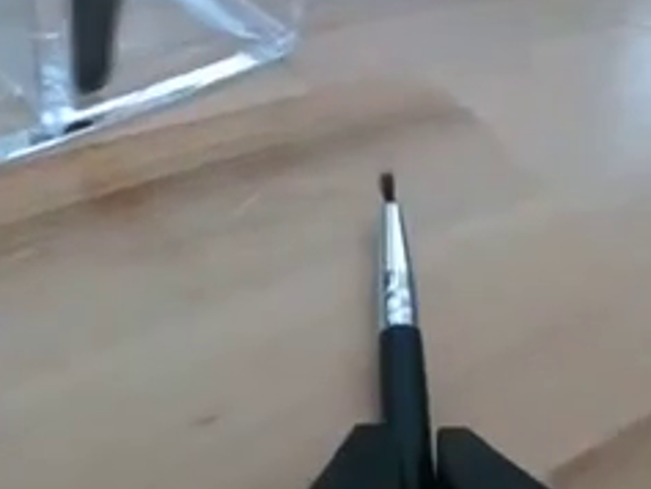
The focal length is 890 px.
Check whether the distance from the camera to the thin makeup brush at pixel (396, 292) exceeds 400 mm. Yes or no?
No
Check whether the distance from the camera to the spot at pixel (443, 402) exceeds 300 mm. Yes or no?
No
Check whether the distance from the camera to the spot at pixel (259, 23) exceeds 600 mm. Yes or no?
No
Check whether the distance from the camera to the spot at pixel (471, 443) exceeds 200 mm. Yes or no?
No
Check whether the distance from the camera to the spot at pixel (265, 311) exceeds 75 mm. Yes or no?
Yes
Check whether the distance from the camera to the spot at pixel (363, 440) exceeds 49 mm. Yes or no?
Yes
